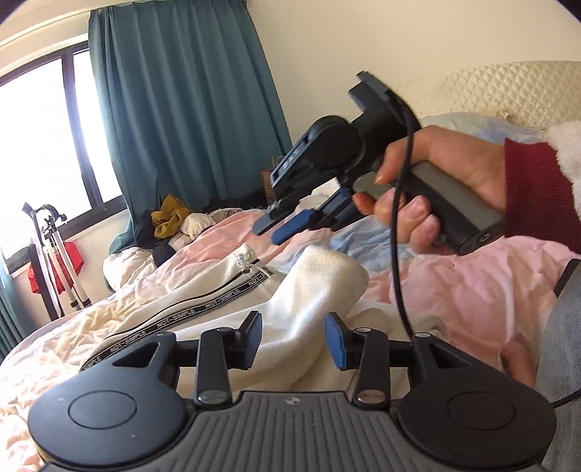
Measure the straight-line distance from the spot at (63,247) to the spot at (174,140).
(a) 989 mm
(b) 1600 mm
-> a
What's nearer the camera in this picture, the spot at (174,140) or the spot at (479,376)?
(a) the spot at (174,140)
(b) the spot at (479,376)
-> b
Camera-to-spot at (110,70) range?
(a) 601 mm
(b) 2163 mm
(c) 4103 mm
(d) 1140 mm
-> d
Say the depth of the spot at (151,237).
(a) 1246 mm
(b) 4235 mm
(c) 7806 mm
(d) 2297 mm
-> a
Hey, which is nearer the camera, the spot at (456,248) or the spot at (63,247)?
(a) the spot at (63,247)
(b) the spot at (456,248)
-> b
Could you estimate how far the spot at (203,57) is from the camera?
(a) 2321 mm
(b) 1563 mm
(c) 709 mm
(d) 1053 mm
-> b
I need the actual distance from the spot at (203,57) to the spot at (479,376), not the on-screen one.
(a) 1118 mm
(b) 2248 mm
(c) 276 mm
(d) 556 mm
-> b
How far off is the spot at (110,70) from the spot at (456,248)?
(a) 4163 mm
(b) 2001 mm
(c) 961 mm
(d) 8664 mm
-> b
